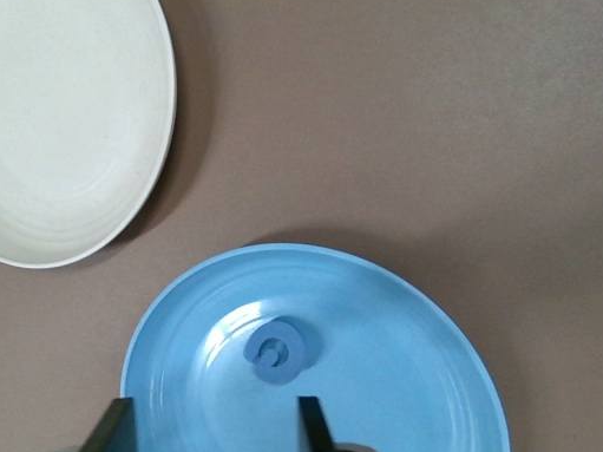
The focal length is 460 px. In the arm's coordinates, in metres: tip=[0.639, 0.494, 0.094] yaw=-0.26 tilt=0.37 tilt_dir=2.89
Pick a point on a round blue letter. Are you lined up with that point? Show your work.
Round blue letter: at (280, 352)
Spot straight below the gripper: (283, 342)
Error right in the picture ≈ -0.003 m
Error up in the picture ≈ -0.006 m
Picture right, in the arm's axes = (cos(yaw), sin(yaw)) = (cos(-0.26), sin(-0.26)) = (0.966, -0.257)
Picture up, in the arm's axes = (-sin(yaw), cos(yaw)) = (0.257, 0.966)
Move = error right * picture right + error up * picture up = -0.003 * (0.966, -0.257) + (-0.006) * (0.257, 0.966) = (-0.004, -0.005) m
New position = tip + move = (0.639, 0.494) + (-0.004, -0.005) = (0.635, 0.489) m
Distance to move = sqrt((-0.004)^2 + (-0.005)^2) = 0.006 m
Lined up (within 0.02 m)? 0.006 < 0.02, so yes
